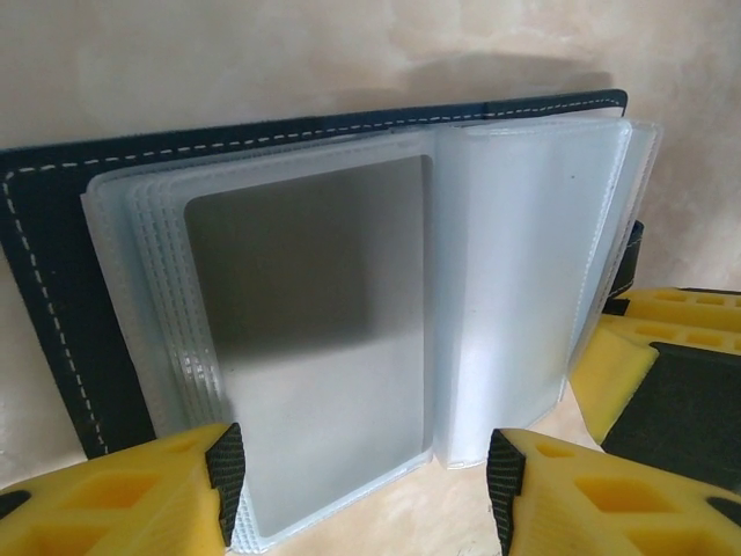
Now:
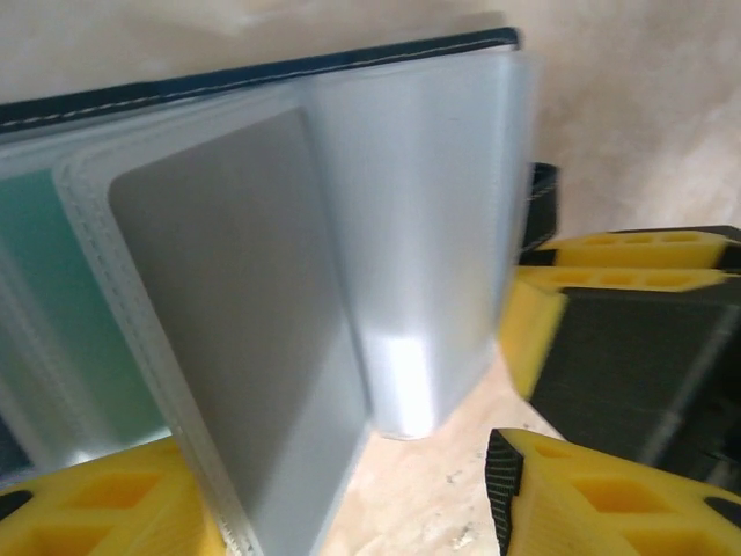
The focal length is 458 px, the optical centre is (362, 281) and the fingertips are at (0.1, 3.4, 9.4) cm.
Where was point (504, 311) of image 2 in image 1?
[581, 353]
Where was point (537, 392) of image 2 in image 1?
[611, 436]
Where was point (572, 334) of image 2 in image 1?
[659, 388]
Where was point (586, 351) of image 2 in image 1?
[667, 406]
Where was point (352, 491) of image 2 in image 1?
[405, 511]
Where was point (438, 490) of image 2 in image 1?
[477, 518]
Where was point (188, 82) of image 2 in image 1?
[346, 119]
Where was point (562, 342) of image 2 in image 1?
[646, 394]
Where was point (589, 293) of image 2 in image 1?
[681, 351]
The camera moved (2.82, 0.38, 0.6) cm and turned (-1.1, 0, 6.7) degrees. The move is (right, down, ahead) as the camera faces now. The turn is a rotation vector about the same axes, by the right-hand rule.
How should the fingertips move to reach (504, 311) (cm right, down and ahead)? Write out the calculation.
Match in image 1: (581, 353)
Lens distortion: small
Without the rotation = (581, 353) rotated by (1.1, 0, -6.7) degrees = (587, 318)
Shift in x = 587 - 504 = 83 px
Pixels from centre = 587 - 362 = 225 px
Depth = (focal length * move right - pixels from centre * move ahead) / shift = (458 * 2.82 - 225 * 0.6) / 83 = (1291.56 - 135) / 83 = 1156.56 / 83 = 13.9 cm
Right of the camera = (x - centre x) * depth / focal length = (504 - 362) * 13.9 / 458 = 4.3 cm
Down from the camera = (y - centre y) * depth / focal length = (311 - 281) * 13.9 / 458 = 0.9 cm
From the fingertips = (right, down, depth) - fingertips = (4.3, 0.9, 13.9) - (0.1, 3.4, 9.4) = (4.2, -2.5, 4.5) cm
Would closing now pinch that exact spot? no
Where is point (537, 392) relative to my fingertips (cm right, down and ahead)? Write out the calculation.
Match in image 1: (611, 436)
Lens distortion: small
Without the rotation = (611, 436) rotated by (1.1, 0, -6.7) degrees = (625, 396)
Shift in x = 625 - 537 = 88 px
Pixels from centre = 625 - 362 = 263 px
Depth = (focal length * move right - pixels from centre * move ahead) / shift = (458 * 2.82 - 263 * 0.6) / 88 = (1291.56 - 157.8) / 88 = 1133.76 / 88 = 12.9 cm
Right of the camera = (x - centre x) * depth / focal length = (537 - 362) * 12.9 / 458 = 4.9 cm
Down from the camera = (y - centre y) * depth / focal length = (392 - 281) * 12.9 / 458 = 3.1 cm
From the fingertips = (right, down, depth) - fingertips = (4.9, 3.1, 12.9) - (0.1, 3.4, 9.4) = (4.8, -0.3, 3.5) cm
Would closing now pinch that exact spot? no
